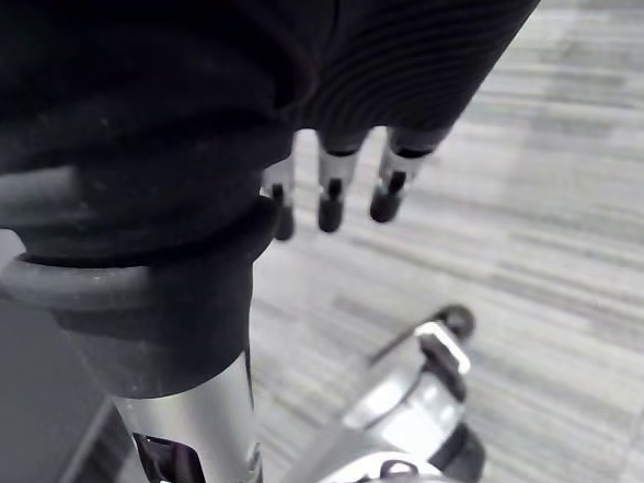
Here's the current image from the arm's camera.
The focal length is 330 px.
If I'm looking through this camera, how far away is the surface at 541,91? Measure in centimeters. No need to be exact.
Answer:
About 71 cm.
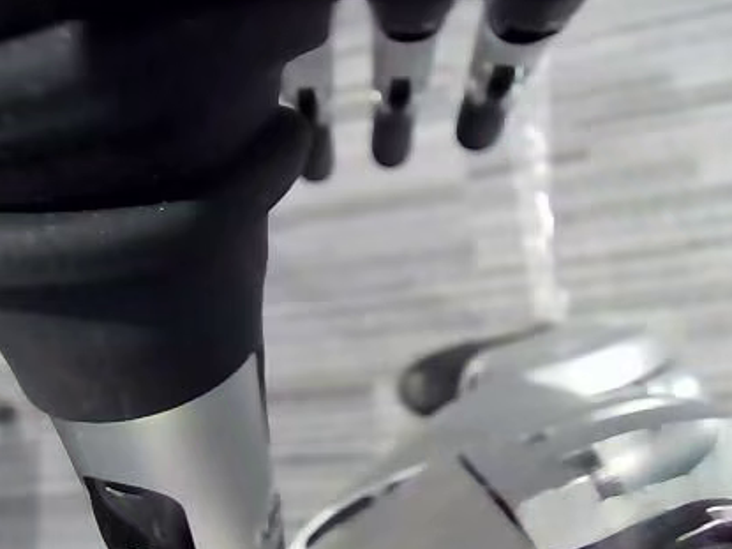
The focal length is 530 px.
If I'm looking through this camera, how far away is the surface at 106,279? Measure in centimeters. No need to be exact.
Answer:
About 6 cm.
